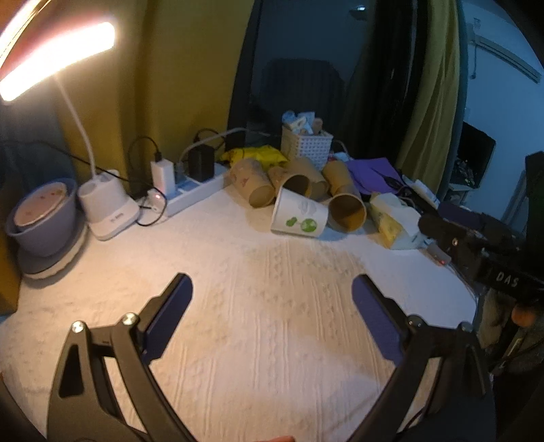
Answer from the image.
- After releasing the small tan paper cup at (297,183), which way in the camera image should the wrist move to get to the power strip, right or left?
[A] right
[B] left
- [B] left
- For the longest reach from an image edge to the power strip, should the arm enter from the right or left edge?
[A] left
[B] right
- [B] right
